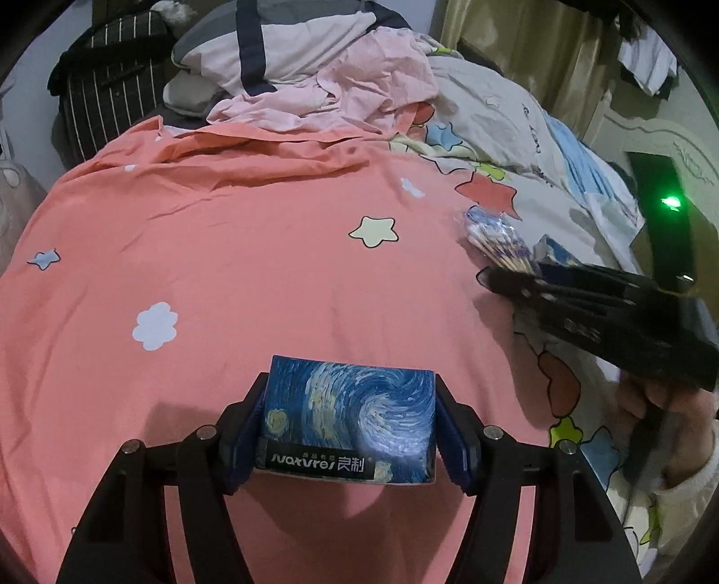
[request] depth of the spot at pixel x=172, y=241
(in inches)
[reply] 6.5 inches.
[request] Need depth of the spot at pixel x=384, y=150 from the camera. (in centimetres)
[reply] 28.9 centimetres.
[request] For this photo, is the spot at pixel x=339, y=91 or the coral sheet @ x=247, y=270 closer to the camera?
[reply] The coral sheet @ x=247, y=270.
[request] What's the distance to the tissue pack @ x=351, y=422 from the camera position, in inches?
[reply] 3.5 inches.
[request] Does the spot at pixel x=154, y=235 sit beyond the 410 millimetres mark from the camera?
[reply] No.
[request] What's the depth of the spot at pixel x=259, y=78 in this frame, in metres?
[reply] 0.282 metres.
